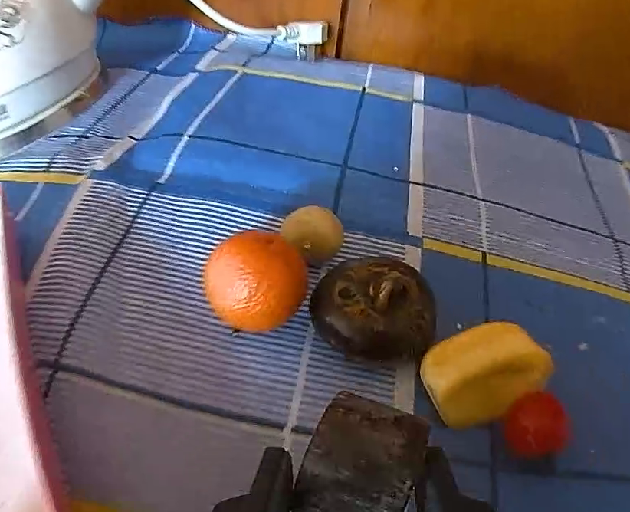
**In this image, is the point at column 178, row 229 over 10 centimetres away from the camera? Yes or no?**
Yes.

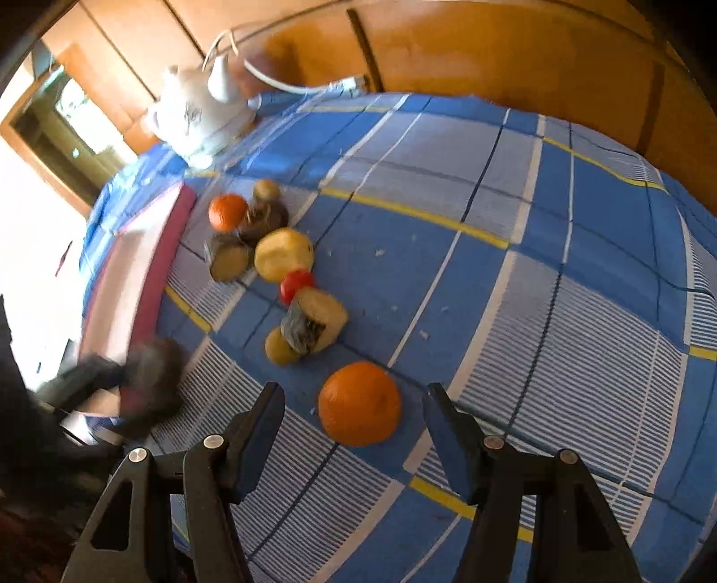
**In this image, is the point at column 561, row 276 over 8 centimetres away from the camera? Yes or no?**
Yes.

